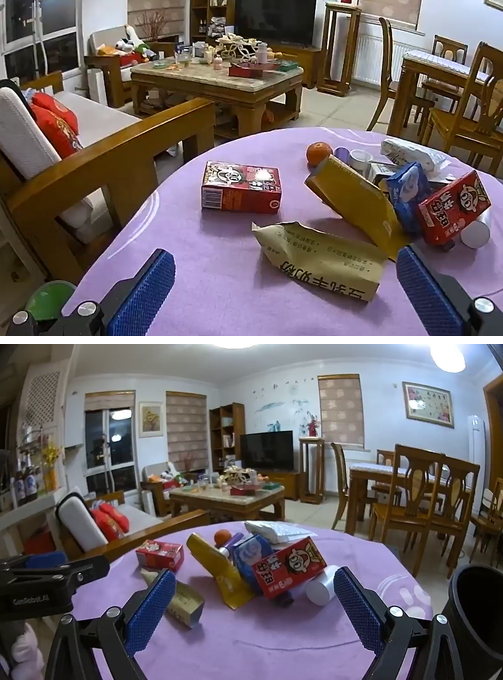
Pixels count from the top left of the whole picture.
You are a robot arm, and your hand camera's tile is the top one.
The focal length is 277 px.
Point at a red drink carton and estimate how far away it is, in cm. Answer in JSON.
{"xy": [241, 188], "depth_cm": 30.0}
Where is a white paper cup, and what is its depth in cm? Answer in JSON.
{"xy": [475, 235], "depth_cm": 27.2}
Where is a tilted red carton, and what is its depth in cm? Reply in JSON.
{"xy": [453, 207], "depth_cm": 26.2}
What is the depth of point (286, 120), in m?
2.266
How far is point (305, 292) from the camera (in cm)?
23.2
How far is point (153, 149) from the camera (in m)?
0.864
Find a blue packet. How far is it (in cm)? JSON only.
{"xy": [409, 196], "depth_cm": 29.4}
